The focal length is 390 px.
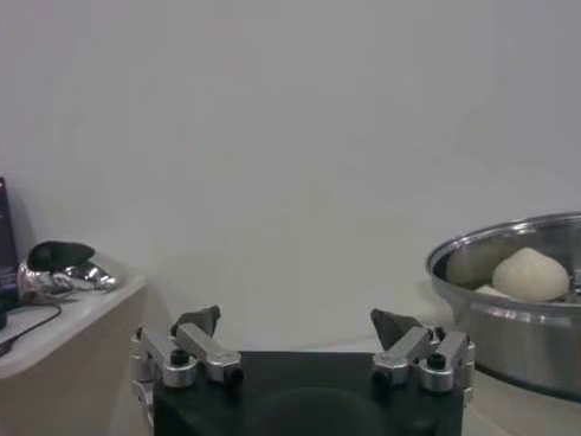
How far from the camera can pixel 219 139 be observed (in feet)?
2.383

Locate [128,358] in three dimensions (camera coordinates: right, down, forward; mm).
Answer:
(-332, 287, 783)

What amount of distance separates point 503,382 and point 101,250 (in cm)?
71.4

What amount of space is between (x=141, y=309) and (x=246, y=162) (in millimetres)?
362

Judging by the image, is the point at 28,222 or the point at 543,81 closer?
the point at 543,81

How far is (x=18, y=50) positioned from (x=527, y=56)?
0.931 metres

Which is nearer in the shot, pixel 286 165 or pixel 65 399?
pixel 286 165

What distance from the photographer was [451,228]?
709 millimetres

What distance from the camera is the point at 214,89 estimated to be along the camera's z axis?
0.719 m

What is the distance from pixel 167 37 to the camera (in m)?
0.717

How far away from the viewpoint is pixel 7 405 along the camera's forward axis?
0.809 meters

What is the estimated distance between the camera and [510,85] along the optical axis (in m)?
0.676

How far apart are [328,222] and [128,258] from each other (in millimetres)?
400

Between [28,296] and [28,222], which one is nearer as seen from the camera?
[28,296]

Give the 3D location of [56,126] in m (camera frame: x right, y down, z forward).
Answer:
(-0.457, -0.179, 0.748)

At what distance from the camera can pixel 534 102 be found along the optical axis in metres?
0.674

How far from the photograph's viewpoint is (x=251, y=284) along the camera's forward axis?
0.750 m

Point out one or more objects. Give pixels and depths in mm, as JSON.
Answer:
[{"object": "baozi", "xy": [531, 273], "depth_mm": 438}]
